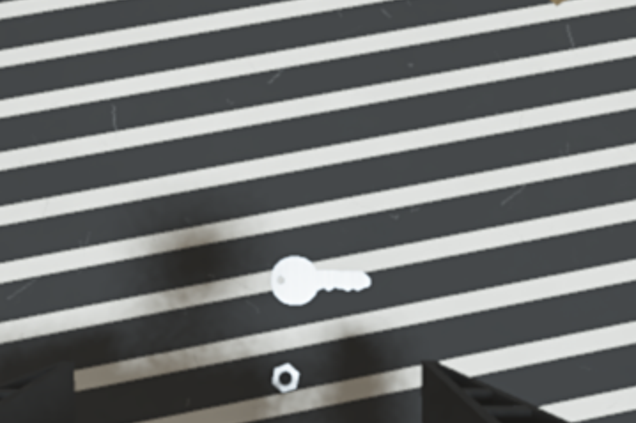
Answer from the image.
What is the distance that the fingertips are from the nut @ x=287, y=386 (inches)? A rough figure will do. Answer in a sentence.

I estimate 4 in.

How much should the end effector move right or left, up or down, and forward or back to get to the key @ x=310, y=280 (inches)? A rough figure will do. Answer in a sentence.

It's 1 in to the right, 0 in up and 4 in forward.

